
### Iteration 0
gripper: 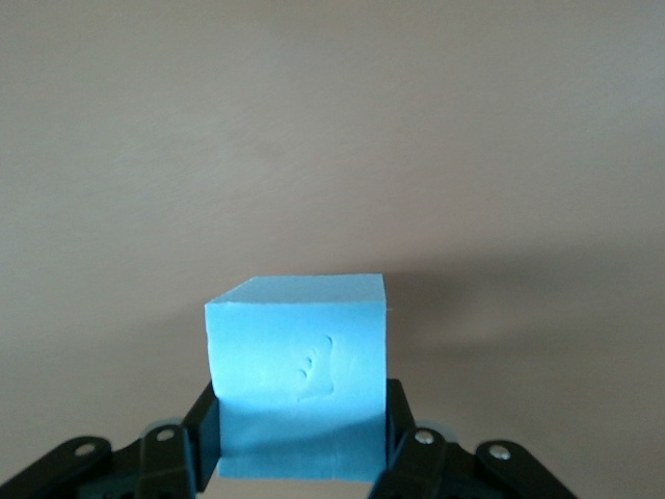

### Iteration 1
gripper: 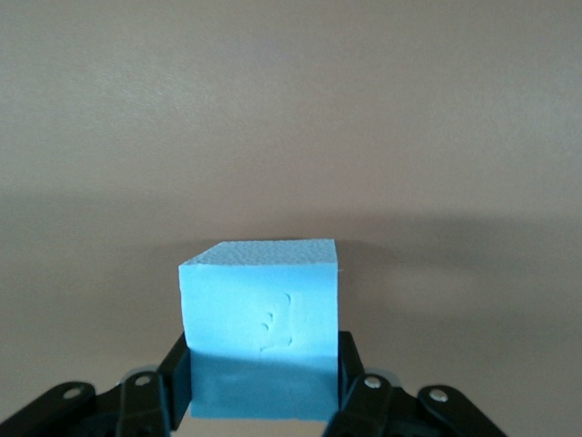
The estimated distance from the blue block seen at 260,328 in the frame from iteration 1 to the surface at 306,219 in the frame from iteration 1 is 3.4 inches.
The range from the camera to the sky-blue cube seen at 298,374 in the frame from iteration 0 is 5.2 inches.
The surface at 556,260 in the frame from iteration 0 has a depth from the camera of 9.0 inches.
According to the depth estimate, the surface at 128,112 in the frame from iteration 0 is 9.0 inches from the camera.
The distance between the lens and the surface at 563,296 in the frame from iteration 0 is 9.1 inches.
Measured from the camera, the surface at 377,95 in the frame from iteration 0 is 8.9 inches away.
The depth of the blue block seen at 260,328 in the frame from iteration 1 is 5.2 inches.
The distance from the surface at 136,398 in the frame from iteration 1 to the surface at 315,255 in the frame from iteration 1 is 3.2 inches.
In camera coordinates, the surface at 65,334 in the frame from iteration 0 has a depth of 9.4 inches.
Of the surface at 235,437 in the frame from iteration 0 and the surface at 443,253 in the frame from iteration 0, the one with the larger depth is the surface at 443,253 in the frame from iteration 0.
